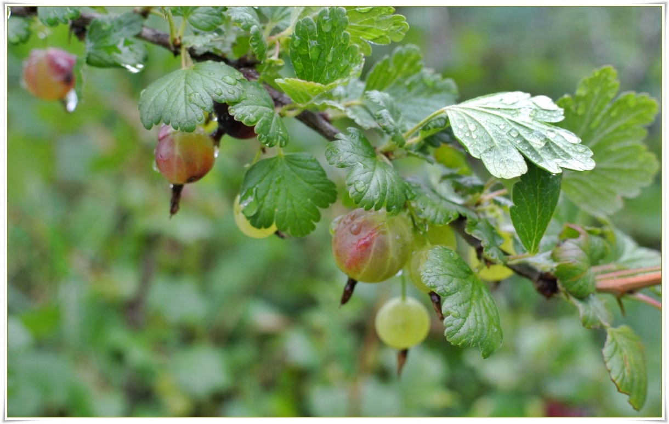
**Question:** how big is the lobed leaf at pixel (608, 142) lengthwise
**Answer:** around 36 millimetres

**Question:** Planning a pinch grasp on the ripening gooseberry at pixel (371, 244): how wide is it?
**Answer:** around 17 millimetres

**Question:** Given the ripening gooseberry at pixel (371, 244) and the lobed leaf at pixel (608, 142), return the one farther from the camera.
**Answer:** the lobed leaf

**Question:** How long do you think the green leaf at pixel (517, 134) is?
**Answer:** around 29 millimetres

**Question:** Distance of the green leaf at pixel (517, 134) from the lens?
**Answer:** around 152 millimetres

